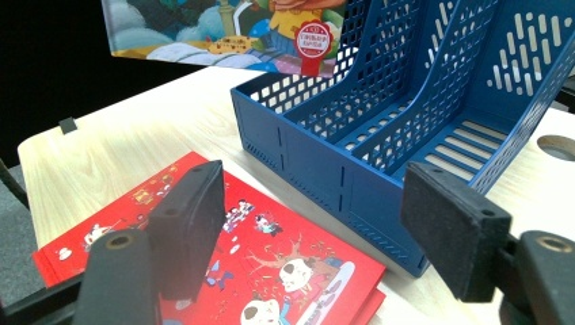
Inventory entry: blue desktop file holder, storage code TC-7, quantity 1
Question: Depth reading at the red book at (271, 257) in inches?
Answer: 9.1

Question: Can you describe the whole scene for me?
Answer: A light wooden table holds a blue plastic organizer with slotted sides and red books with cartoon pictures on the cover. Another colorful illustrated item with a round red badge is at the top of the view. The dark fingers of a gripper reach in from the bottom.

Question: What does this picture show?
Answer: It shows a gripper above a table with red illustrated books and a blue plastic file holder.

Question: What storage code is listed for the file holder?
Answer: The storage code listed is TC-7.

